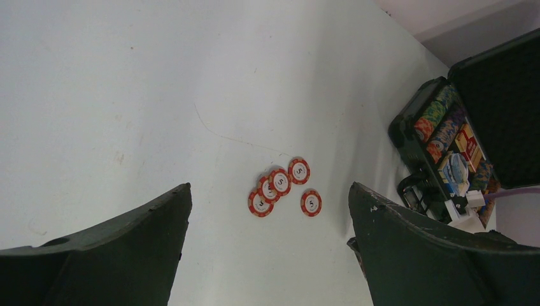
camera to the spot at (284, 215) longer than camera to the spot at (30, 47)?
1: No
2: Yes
2: Yes
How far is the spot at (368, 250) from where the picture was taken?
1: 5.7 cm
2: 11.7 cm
2: 11.7 cm
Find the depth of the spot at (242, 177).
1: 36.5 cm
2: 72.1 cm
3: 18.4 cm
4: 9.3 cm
1: 36.5 cm
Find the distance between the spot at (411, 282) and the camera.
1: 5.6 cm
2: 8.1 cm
2: 8.1 cm
